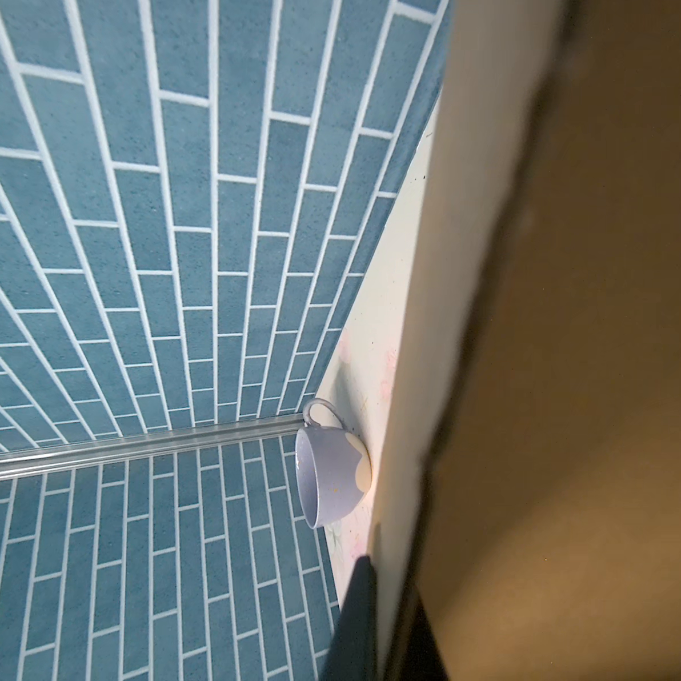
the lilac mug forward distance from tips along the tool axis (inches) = 11.7
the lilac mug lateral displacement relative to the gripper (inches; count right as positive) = -2.1
